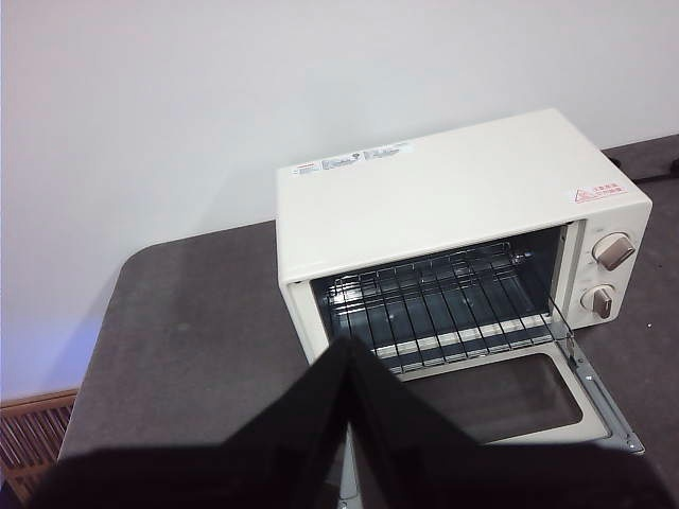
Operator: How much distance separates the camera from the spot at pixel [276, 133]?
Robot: 78.9 cm.
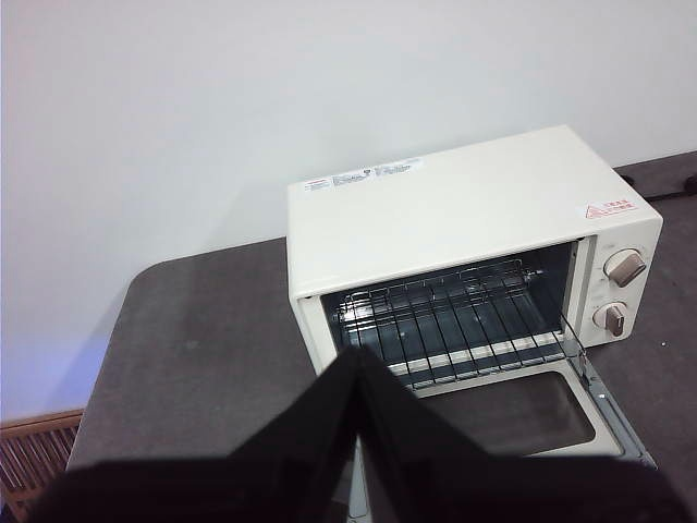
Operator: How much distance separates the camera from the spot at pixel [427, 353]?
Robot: 60.1 cm.
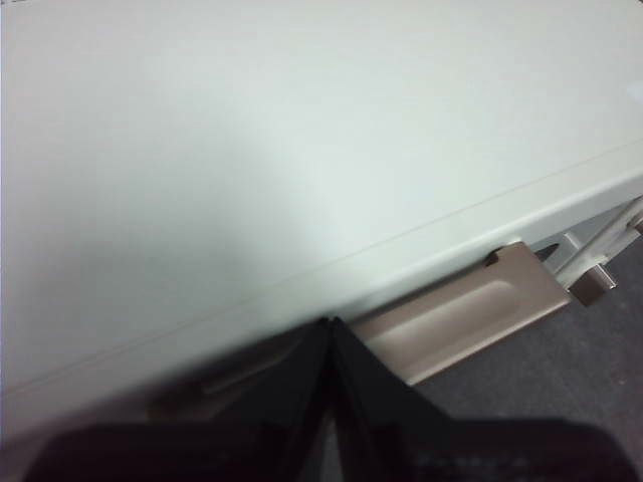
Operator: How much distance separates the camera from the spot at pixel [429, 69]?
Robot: 18.7 cm.
